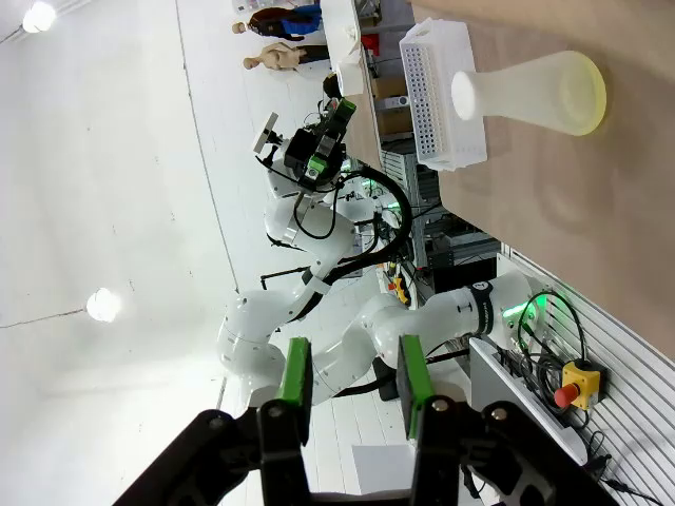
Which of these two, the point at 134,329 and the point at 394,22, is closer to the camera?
the point at 394,22

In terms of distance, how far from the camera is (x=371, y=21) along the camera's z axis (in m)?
3.709

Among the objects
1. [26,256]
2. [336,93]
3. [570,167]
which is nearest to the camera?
[570,167]

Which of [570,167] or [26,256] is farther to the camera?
[26,256]

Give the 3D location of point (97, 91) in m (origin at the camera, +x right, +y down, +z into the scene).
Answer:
(-2.807, -1.933, 3.488)

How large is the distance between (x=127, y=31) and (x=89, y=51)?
527 millimetres

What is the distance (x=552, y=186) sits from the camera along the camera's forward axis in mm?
480

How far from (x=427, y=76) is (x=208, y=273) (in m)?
4.028

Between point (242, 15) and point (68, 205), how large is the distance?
119.04 inches

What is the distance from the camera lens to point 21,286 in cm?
360.5

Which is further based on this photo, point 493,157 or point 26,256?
point 26,256

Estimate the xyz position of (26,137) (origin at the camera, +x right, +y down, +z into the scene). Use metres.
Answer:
(-3.813, -1.468, 3.345)

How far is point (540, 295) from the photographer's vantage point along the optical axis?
2.555 feet

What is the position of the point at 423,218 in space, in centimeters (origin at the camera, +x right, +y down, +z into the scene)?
(41.7, -19.8, 187.7)

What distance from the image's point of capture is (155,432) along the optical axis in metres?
2.827

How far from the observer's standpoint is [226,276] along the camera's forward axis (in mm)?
4411

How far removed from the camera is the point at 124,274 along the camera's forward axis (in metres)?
4.118

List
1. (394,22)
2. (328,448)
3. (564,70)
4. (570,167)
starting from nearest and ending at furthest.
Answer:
(564,70) < (570,167) < (328,448) < (394,22)

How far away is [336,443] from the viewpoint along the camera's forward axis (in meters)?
2.615

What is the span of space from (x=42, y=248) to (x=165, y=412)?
267.0 cm

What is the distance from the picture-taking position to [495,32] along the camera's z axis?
1.644ft

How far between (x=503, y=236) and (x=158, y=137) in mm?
4149

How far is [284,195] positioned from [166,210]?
3915mm
